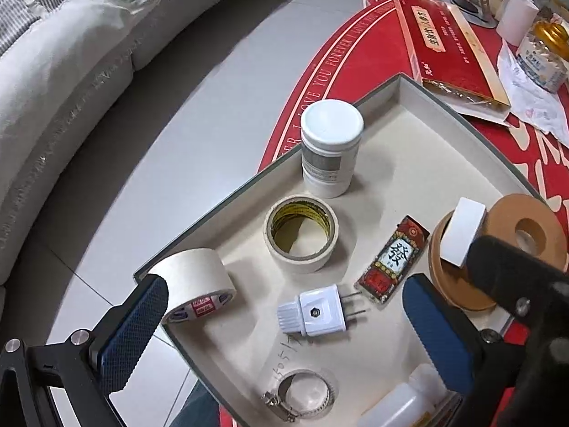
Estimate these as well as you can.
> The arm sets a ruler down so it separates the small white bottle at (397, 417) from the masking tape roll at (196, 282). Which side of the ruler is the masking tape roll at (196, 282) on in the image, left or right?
left
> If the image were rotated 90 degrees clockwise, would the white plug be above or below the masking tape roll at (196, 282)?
below
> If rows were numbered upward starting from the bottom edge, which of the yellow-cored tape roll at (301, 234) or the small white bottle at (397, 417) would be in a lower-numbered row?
the small white bottle
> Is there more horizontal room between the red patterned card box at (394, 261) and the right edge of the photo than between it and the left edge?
no
